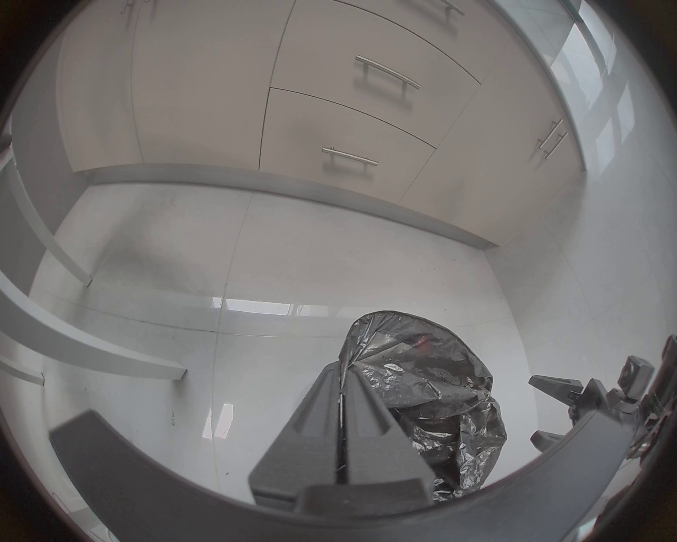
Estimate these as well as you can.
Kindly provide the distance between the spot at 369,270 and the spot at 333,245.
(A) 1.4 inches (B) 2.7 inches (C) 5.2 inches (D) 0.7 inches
(C) 5.2 inches
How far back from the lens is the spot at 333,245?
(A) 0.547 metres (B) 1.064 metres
(A) 0.547 metres
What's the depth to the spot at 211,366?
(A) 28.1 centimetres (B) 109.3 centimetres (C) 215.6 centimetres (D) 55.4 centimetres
(A) 28.1 centimetres
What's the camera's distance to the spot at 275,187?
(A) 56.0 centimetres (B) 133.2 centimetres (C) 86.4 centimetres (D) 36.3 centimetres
(A) 56.0 centimetres
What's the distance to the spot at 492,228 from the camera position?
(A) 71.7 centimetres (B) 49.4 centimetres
(A) 71.7 centimetres
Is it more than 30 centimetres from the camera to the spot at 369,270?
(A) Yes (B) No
(A) Yes
